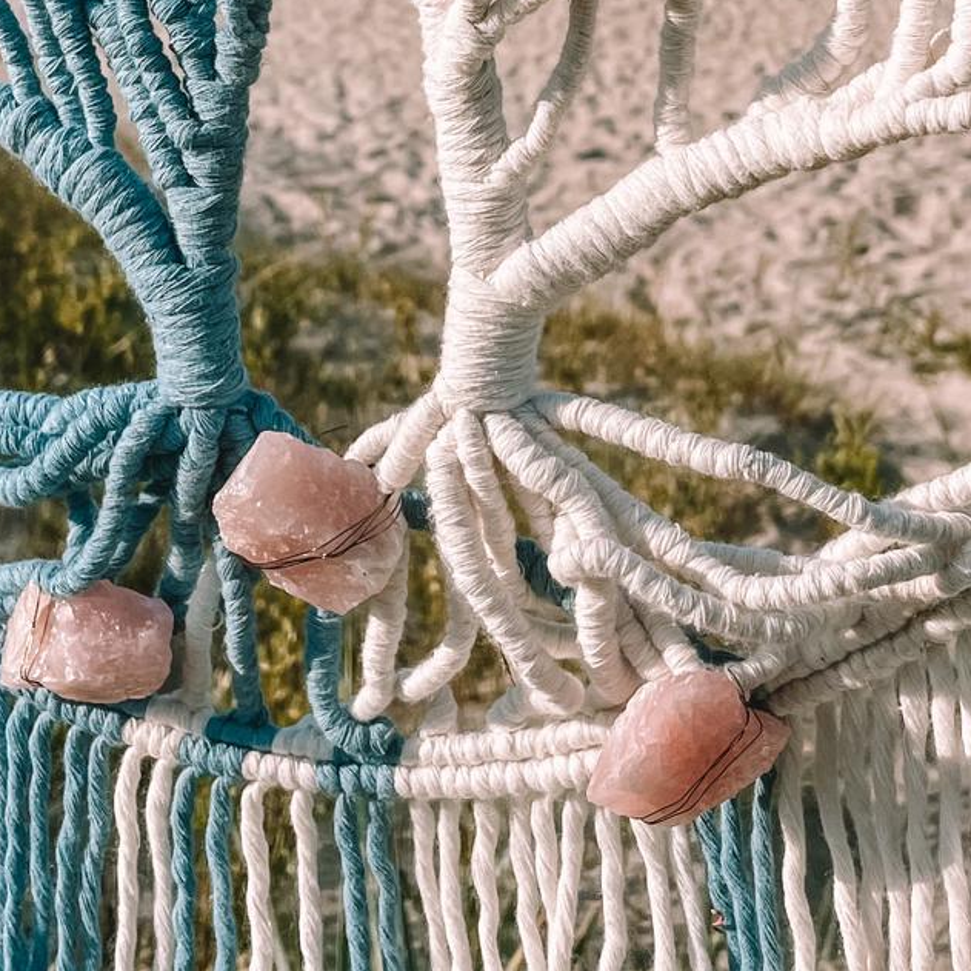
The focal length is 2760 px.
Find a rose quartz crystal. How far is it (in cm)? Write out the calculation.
Location: (682, 748)
Edges: (587, 796), (764, 711)
Apparent size = sqrt((764 - 587)**2 + (796 - 711)**2) = 196 px
True size ~ 3.4 cm
Distance from the camera = focal length * true size / apparent size = 2760 * 3.4 / 196 = 47.9 cm
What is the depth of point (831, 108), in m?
0.46
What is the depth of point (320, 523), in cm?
48.2
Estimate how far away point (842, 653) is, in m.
0.49
